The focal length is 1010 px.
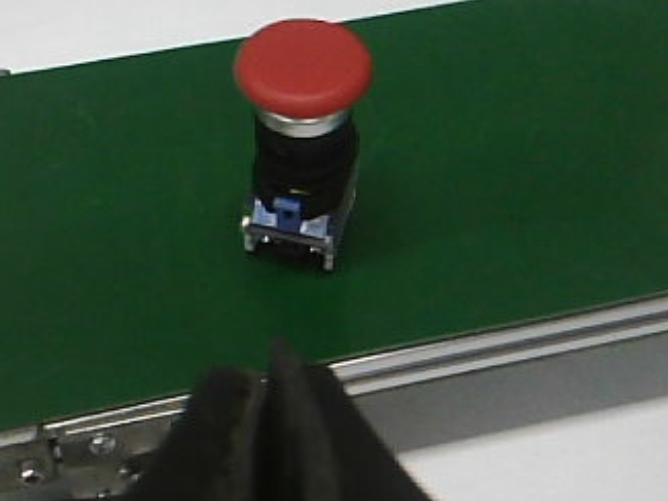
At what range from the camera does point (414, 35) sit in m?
0.395

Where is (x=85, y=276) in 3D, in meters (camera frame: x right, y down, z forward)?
(-0.080, 0.008, 0.322)

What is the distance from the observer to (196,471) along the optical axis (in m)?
0.092

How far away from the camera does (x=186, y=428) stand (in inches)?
3.99

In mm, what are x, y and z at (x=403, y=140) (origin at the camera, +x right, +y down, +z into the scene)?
(25, -39, 361)

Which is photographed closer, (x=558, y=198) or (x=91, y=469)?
(x=91, y=469)

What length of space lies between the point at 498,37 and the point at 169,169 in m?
0.141

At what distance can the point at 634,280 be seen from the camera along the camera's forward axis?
32.7cm

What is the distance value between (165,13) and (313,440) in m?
0.436

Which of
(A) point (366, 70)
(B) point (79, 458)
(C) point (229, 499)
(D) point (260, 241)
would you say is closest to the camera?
(C) point (229, 499)

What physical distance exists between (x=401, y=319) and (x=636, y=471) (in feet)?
0.357

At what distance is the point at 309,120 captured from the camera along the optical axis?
266 mm

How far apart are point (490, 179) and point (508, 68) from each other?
57mm

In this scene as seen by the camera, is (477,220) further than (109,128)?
No

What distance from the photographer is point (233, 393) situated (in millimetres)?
110

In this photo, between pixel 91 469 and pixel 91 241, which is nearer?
pixel 91 469

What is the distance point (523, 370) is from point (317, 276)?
0.097 meters

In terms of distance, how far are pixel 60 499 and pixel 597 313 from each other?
173 mm

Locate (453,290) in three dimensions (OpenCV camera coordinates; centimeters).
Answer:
(3.7, 1.2, 32.2)

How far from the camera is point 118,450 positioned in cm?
29.9

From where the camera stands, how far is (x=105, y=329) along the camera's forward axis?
12.20 inches

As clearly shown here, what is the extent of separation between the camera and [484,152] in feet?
1.177

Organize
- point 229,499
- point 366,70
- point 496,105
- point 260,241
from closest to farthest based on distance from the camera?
point 229,499 → point 366,70 → point 260,241 → point 496,105
